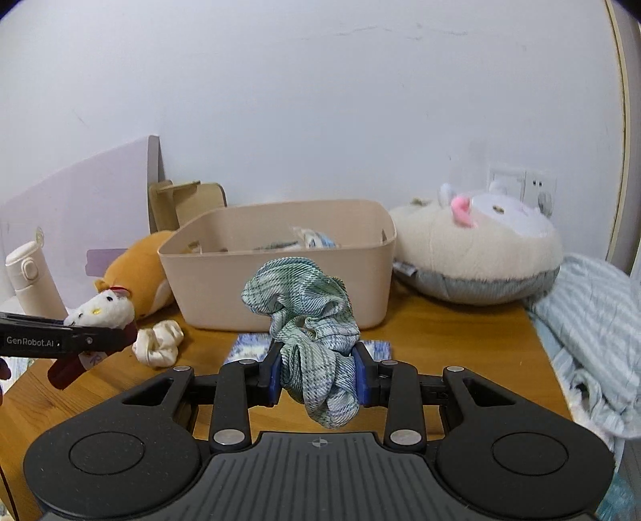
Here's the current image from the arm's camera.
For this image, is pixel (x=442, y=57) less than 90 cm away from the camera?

yes

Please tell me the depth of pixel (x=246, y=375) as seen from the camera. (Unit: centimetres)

The camera is 9.5 cm from pixel (x=246, y=375).

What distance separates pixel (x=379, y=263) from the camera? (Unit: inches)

12.2 in, roughly.

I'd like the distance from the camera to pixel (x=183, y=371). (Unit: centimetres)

Somewhere near 8.7 cm.

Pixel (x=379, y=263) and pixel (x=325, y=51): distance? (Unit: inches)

Roughly 18.9 in in a straight line.

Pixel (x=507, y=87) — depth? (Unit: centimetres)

Pixel (x=507, y=87) sits about 42.0 cm away.

